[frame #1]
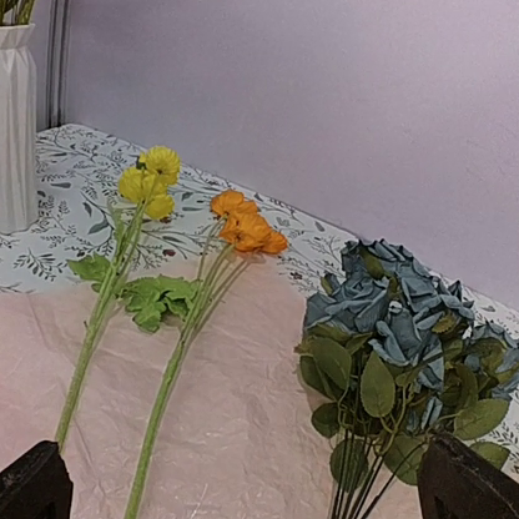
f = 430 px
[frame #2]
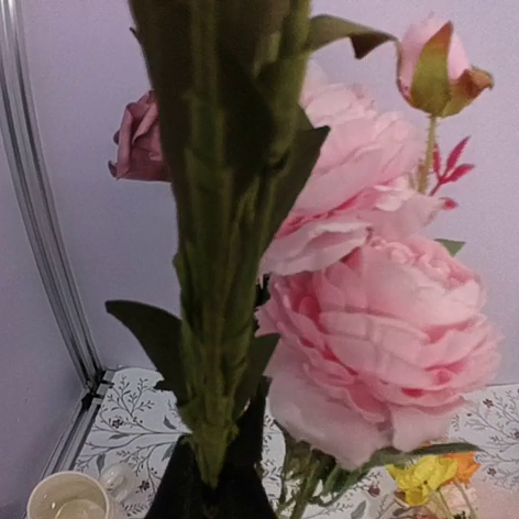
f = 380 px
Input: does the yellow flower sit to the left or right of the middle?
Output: right
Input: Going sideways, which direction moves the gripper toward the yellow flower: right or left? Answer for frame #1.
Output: left
